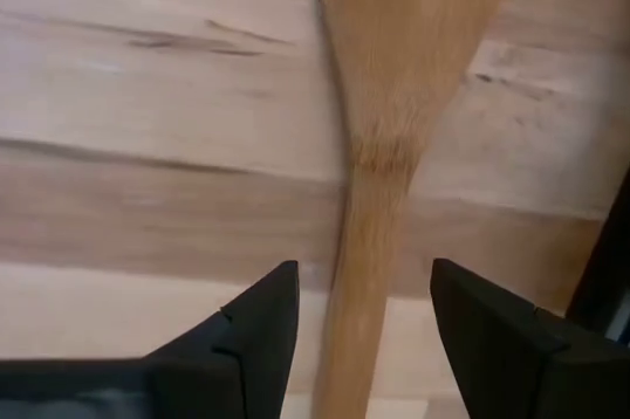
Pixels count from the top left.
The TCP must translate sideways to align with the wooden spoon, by 1 cm right.
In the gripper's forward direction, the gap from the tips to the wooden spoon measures 3 cm.
